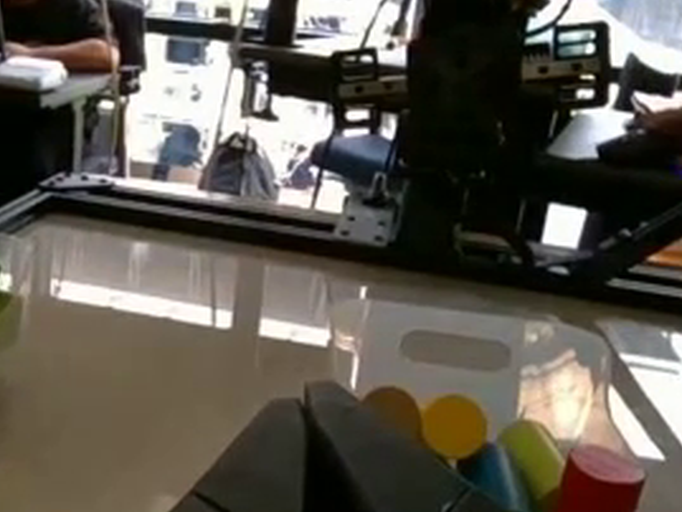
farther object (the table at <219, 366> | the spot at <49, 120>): the spot at <49, 120>
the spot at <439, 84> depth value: 55.6 cm
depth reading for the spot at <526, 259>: 77.3 cm
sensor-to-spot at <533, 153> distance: 107.3 cm
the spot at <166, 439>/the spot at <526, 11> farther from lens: the spot at <526, 11>
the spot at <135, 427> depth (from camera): 43.4 cm
